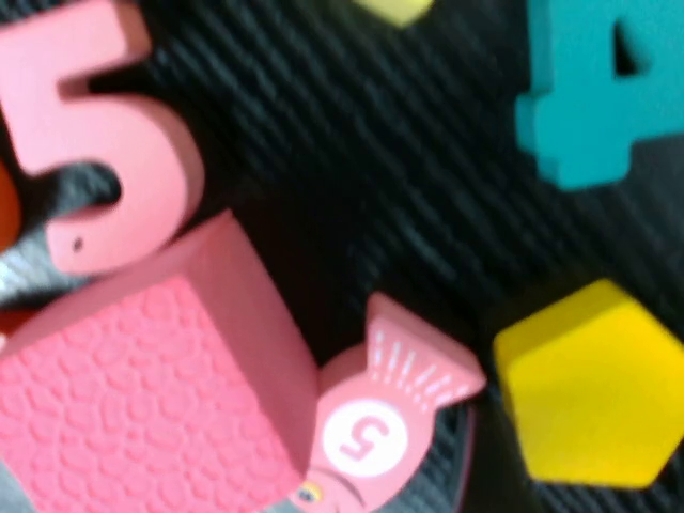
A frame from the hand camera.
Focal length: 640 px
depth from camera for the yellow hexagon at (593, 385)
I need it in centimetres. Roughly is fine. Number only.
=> 12
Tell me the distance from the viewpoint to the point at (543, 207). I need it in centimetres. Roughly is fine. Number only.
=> 12
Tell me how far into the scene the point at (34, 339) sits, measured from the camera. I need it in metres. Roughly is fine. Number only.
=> 0.09
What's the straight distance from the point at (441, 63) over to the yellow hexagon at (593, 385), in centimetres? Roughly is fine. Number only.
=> 6
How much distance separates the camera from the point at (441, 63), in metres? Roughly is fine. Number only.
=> 0.11
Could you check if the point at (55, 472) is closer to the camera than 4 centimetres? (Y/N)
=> N
